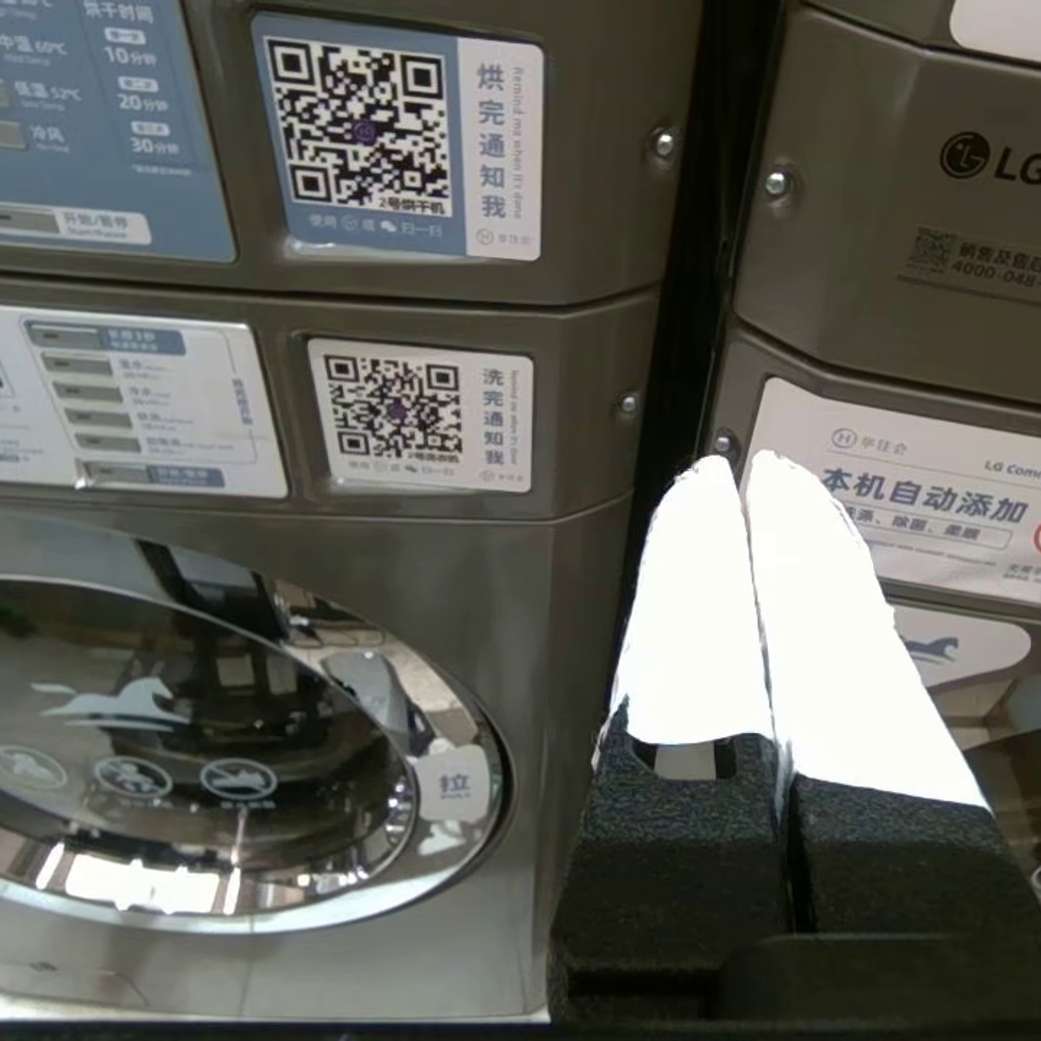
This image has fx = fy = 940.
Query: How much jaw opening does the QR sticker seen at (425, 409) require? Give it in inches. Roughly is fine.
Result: 4 in
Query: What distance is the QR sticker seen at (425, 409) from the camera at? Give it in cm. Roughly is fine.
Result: 45 cm
